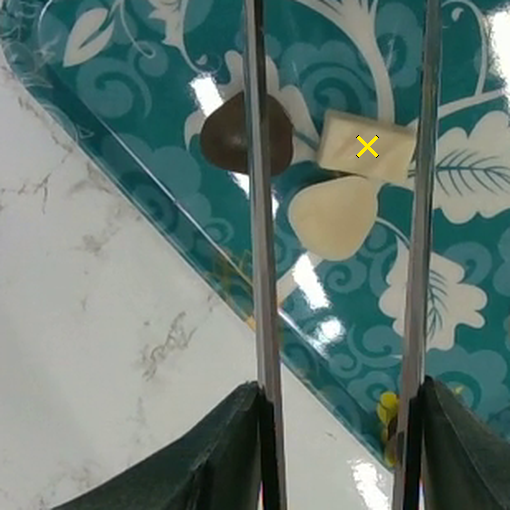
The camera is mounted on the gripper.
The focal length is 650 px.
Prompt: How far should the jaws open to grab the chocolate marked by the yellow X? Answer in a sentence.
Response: Width-wise, the chocolate marked by the yellow X comes in at 0.8in.

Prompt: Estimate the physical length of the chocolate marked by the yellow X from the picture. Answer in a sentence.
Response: Along its longest axis, the chocolate marked by the yellow X measures 1.4in.

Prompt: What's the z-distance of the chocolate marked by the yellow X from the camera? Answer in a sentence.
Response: From where the picture was taken, the chocolate marked by the yellow X is about 9.3in away.

